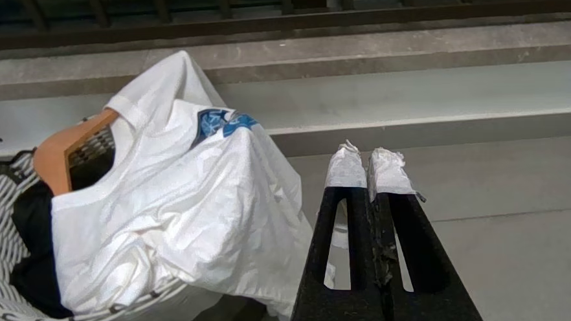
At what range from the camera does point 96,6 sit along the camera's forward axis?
93.7 cm

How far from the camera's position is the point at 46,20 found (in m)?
0.969

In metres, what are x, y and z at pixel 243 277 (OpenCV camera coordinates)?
(-0.053, 0.153, 0.548)

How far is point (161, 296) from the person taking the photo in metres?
0.477

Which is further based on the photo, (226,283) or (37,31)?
(37,31)

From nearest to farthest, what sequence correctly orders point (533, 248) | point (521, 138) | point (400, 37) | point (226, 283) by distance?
1. point (226, 283)
2. point (533, 248)
3. point (400, 37)
4. point (521, 138)

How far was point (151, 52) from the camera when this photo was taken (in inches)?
38.25

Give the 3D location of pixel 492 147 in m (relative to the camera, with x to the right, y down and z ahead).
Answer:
(0.538, -0.036, 1.035)

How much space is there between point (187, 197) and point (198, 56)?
1.664 feet

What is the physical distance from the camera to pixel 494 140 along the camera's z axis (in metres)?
1.046

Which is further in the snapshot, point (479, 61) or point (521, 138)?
point (521, 138)

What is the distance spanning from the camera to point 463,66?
88.8cm

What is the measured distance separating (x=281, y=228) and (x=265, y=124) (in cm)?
49.8

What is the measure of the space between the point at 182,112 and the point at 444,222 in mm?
592

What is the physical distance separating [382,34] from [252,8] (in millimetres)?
295

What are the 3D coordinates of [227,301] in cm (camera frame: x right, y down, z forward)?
(-8.3, 20.7, 61.7)

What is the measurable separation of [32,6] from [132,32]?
0.654 ft

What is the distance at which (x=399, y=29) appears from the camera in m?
0.927

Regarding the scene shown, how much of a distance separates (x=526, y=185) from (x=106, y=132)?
0.889m

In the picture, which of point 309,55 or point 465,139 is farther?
point 465,139

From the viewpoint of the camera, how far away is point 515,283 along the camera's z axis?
771mm

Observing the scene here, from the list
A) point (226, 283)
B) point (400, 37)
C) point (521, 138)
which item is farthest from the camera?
point (521, 138)

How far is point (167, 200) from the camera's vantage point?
552mm
